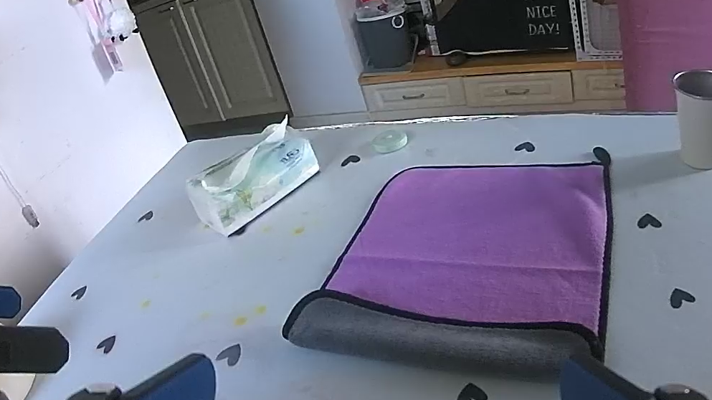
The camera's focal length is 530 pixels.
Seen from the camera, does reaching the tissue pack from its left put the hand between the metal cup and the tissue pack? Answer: no
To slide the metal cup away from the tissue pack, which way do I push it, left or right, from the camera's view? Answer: right
